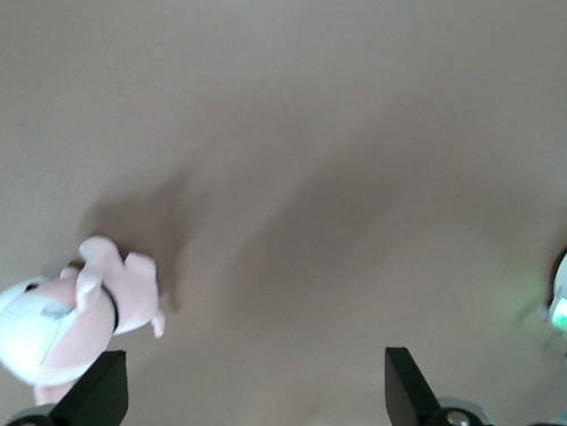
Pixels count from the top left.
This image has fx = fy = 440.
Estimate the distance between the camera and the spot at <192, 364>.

63.0 cm

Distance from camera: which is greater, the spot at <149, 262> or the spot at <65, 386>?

the spot at <149, 262>

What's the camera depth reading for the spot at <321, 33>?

47.0 cm

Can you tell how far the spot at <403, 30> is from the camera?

47.7 cm

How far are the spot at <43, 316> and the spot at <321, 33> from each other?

39.6 cm

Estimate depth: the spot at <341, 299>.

61.1 cm

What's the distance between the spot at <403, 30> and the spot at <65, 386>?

52.3 cm

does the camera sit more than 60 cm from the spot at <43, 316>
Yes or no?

no

